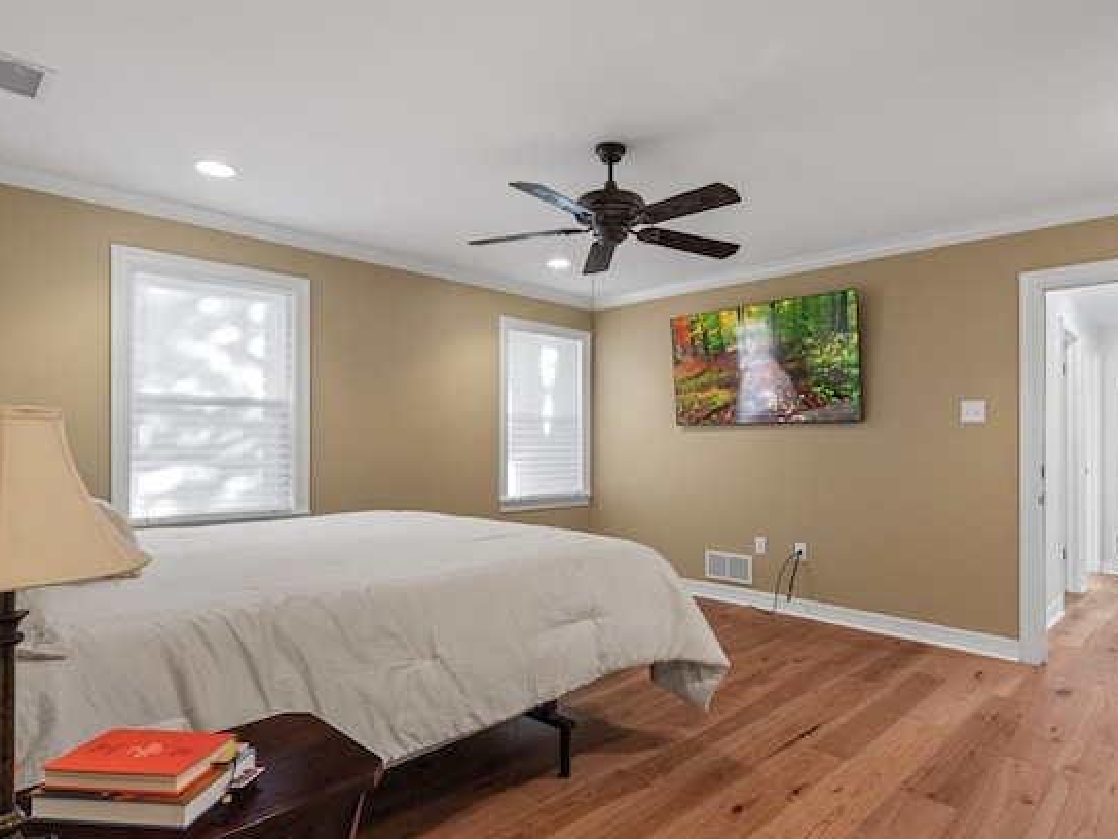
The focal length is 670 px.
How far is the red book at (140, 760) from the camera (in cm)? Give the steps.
Opposite edges: (43, 783), (236, 736)
Physical size ≈ 31.0 cm
Size in pixels = √((236 - 43)² + (783 - 736)²) = 199 px
Depth = focal length · physical size / size in pixels = 670 · 31.0 / 199 = 104.4 cm
